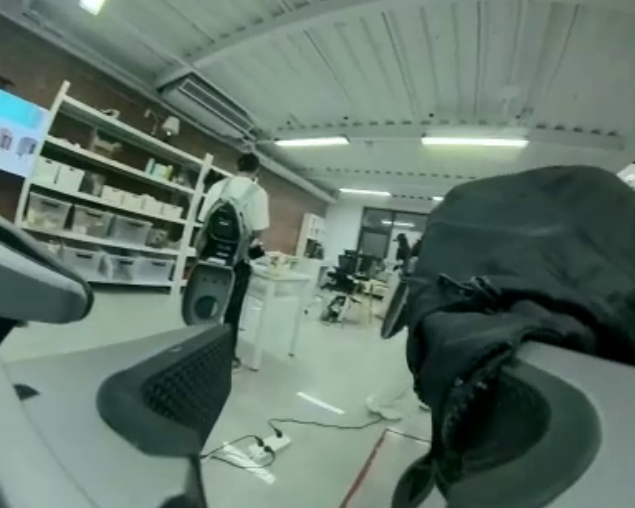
> Can you tell how far the point at (318, 366) is from the camera?
(A) 4.61 meters
(B) 9.01 meters
(C) 1.21 meters
(D) 2.36 meters
D
> From where this photo was taken, how far away is the point at (392, 227)?
(A) 9.87 meters
(B) 5.04 meters
(C) 2.57 meters
(D) 1.31 meters
B
> Seen from the camera, which is farther off, the point at (283, 93) or the point at (374, 224)?
(A) the point at (283, 93)
(B) the point at (374, 224)
B
